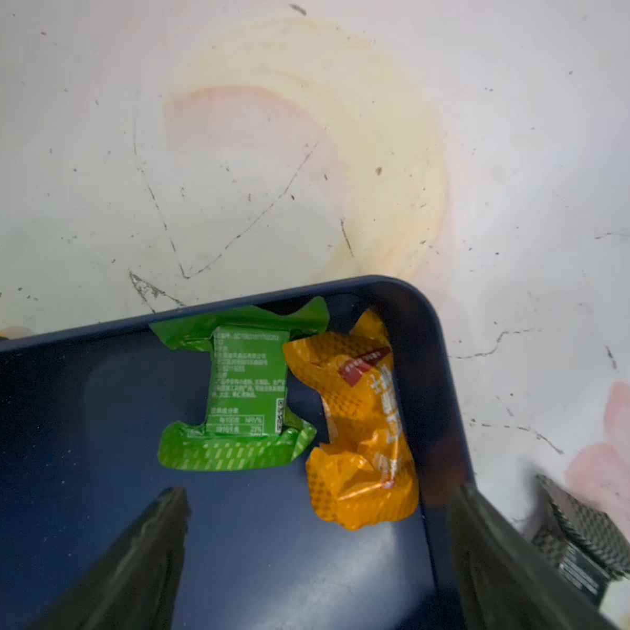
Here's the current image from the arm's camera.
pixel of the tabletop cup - Not visible
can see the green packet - Yes
